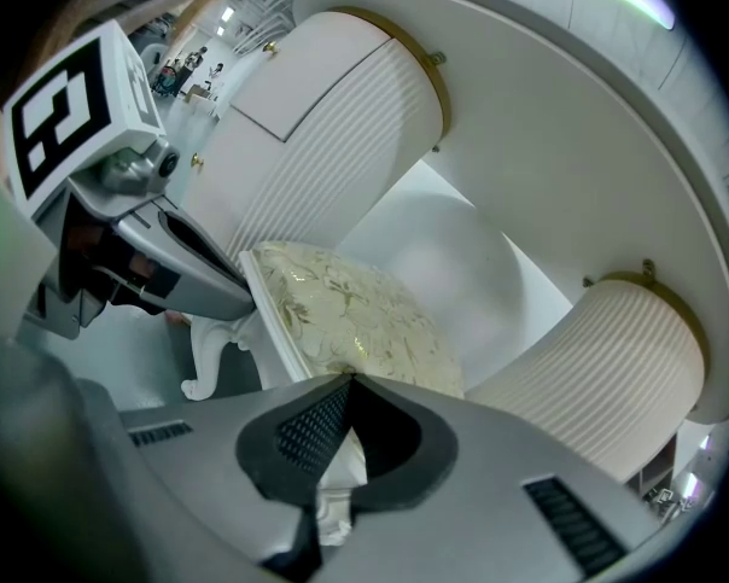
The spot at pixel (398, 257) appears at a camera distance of 621 mm.
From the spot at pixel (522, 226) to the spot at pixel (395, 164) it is 340 mm.
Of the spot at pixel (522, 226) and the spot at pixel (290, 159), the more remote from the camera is the spot at pixel (522, 226).
